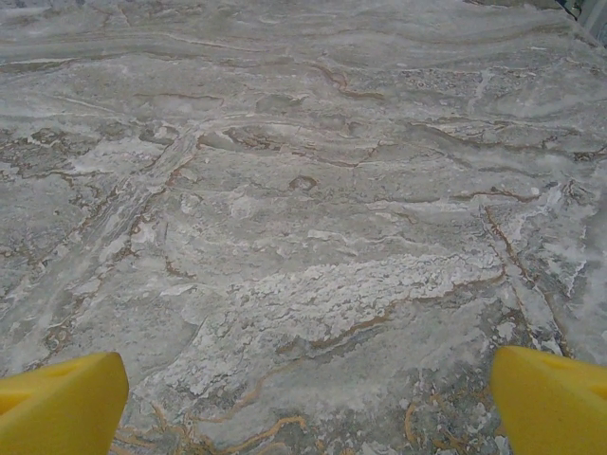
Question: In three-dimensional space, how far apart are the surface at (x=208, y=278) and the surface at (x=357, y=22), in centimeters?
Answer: My estimate is 26.7 centimeters.

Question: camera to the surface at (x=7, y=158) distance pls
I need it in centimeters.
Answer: 23.0 centimeters or so.

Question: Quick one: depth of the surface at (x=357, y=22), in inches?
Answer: Roughly 12.6 inches from the viewpoint.

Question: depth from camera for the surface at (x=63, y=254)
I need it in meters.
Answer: Depth: 0.184 meters.

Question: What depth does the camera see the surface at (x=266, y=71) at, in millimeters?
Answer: Maybe 278 millimeters.

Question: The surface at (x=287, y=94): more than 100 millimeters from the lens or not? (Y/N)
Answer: Y

